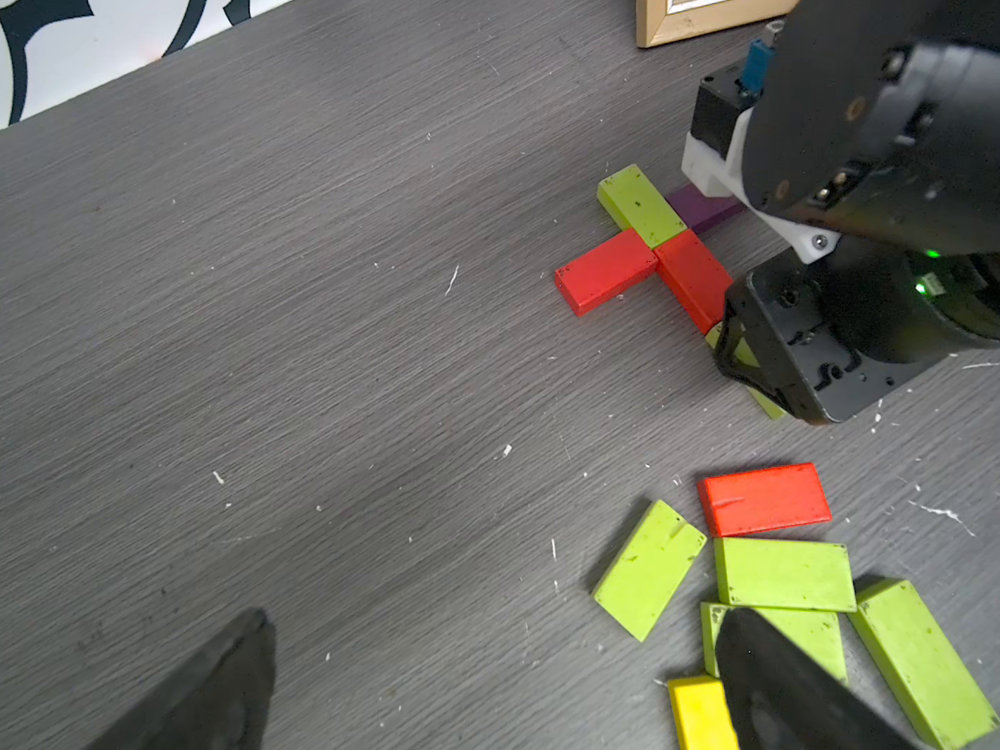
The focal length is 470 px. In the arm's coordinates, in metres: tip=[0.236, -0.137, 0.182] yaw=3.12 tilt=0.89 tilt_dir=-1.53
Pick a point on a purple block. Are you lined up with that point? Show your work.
Purple block: at (703, 210)
Where the gripper would land if it went straight down: (514, 611)
Offset right in the picture ≈ 0.130 m
Offset up in the picture ≈ 0.222 m
Picture right, in the arm's axes = (cos(yaw), sin(yaw)) = (cos(3.12), sin(3.12)) = (-1.000, 0.022)
Picture up, in the arm's axes = (-sin(yaw), cos(yaw)) = (-0.022, -1.000)
Move = offset right * picture right + offset up * picture up = 0.130 * (-1.000, 0.022) + 0.222 * (-0.022, -1.000) = (-0.135, -0.219) m
Goal = tip + move = (0.236, -0.137) + (-0.135, -0.219) = (0.101, -0.356) m
Distance to move = sqrt((-0.135)^2 + (-0.219)^2) = 0.257 m
Lined up (within 0.02 m)? 0.257 >= 0.02, so no
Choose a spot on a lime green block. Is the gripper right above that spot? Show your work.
Lime green block: at (951, 715)
Where the gripper would land if it went straight down: (514, 611)
Offset right in the picture ≈ 0.194 m
Offset up in the picture ≈ -0.041 m
Picture right, in the arm's axes = (cos(yaw), sin(yaw)) = (cos(3.12), sin(3.12)) = (-1.000, 0.022)
Picture up, in the arm's axes = (-sin(yaw), cos(yaw)) = (-0.022, -1.000)
Move = offset right * picture right + offset up * picture up = 0.194 * (-1.000, 0.022) + (-0.041) * (-0.022, -1.000) = (-0.193, 0.045) m
Goal = tip + move = (0.236, -0.137) + (-0.193, 0.045) = (0.043, -0.092) m
Distance to move = sqrt((-0.193)^2 + 0.045^2) = 0.198 m
Lined up (within 0.02 m)? 0.198 >= 0.02, so no
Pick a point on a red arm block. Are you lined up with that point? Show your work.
Red arm block: at (698, 281)
Where the gripper would land if it went straight down: (514, 611)
Offset right in the picture ≈ 0.118 m
Offset up in the picture ≈ 0.173 m
Picture right, in the arm's axes = (cos(yaw), sin(yaw)) = (cos(3.12), sin(3.12)) = (-1.000, 0.022)
Picture up, in the arm's axes = (-sin(yaw), cos(yaw)) = (-0.022, -1.000)
Move = offset right * picture right + offset up * picture up = 0.118 * (-1.000, 0.022) + 0.173 * (-0.022, -1.000) = (-0.122, -0.170) m
Goal = tip + move = (0.236, -0.137) + (-0.122, -0.170) = (0.114, -0.307) m
Distance to move = sqrt((-0.122)^2 + (-0.170)^2) = 0.209 m
Lined up (within 0.02 m)? 0.209 >= 0.02, so no
